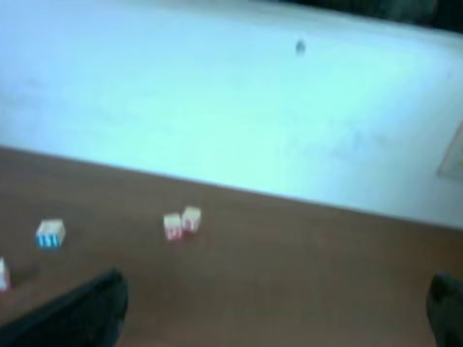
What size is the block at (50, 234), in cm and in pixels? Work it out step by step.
Physical size: about 4.7 cm
Edges: (50, 219), (50, 248)
Apparent size = 248 - 219 = 29 px
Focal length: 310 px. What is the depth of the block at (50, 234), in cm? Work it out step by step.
Distance from the camera = focal length * physical size / apparent size = 310 * 4.7 / 29 = 50.2 cm
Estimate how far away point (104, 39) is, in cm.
58.2
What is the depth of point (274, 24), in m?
0.535
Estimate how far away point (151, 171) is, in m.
0.733
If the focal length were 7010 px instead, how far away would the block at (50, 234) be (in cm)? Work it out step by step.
Distance from the camera = focal length * physical size / apparent size = 7010 * 4.7 / 29 = 1136.1 cm
